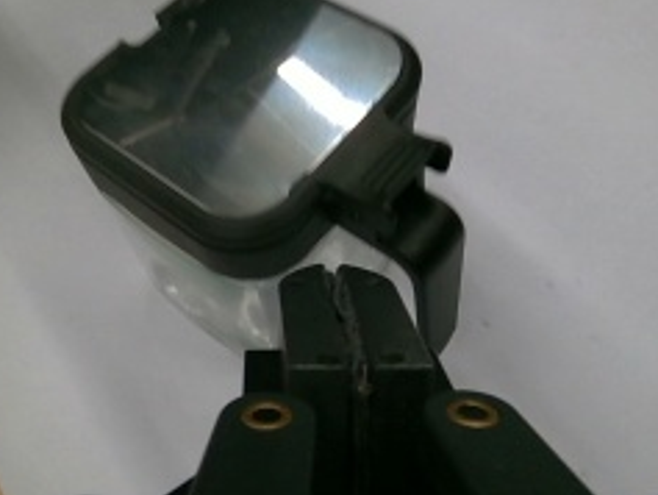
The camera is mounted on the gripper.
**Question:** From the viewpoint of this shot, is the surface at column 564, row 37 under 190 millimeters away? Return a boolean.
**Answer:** False

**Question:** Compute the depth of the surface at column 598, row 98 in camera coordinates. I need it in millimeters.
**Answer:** 261 millimeters

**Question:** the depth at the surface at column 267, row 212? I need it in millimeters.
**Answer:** 129 millimeters

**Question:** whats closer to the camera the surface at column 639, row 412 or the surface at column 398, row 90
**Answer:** The surface at column 398, row 90

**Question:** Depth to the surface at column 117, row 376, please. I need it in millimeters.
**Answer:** 202 millimeters

